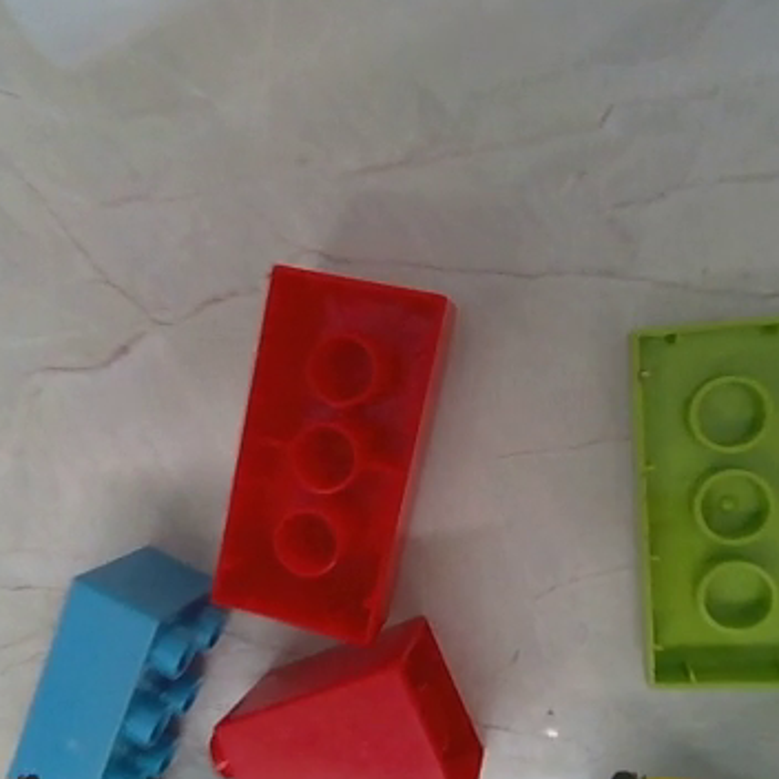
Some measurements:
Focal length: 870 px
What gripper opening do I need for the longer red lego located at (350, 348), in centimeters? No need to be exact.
~3 cm
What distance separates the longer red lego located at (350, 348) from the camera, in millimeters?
~156 mm
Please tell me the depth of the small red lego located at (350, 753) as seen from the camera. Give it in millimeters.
~152 mm
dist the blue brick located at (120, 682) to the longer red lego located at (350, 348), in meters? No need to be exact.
~0.08 m
